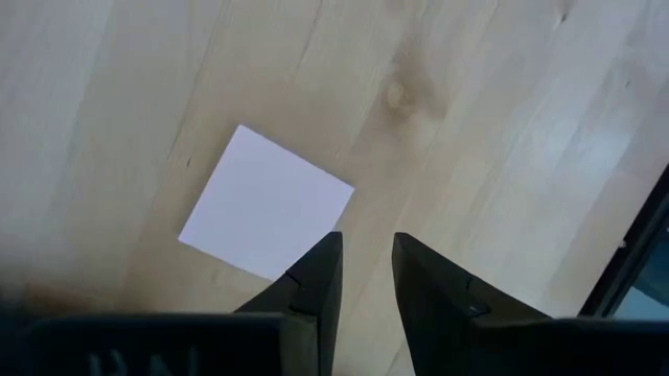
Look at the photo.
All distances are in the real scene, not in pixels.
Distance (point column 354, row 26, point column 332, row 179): 8.7 centimeters
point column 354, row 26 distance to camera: 18.7 centimeters
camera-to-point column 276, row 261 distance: 20.9 centimeters
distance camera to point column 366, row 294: 23.0 centimeters
